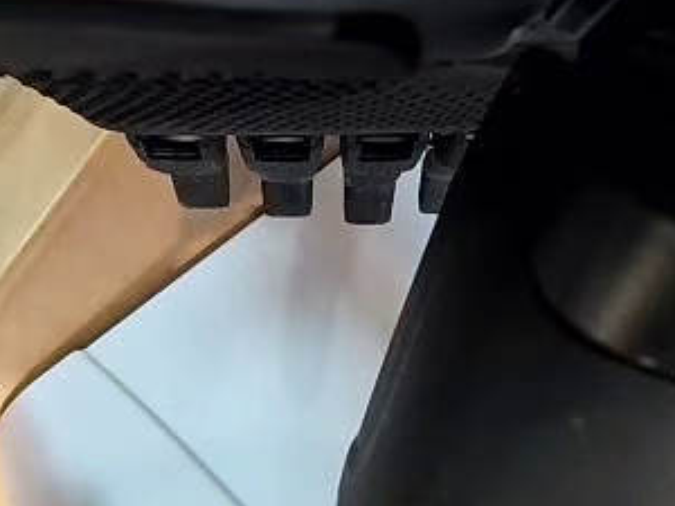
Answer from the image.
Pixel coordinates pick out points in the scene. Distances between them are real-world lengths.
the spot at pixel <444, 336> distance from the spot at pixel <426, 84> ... 2.9 cm
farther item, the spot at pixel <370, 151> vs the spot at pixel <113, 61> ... The spot at pixel <370, 151>
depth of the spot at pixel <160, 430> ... 31.8 cm
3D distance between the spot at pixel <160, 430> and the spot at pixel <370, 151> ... 23.3 cm
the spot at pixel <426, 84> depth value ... 7.2 cm
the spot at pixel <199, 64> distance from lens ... 6.1 cm
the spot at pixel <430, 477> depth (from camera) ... 6.2 cm
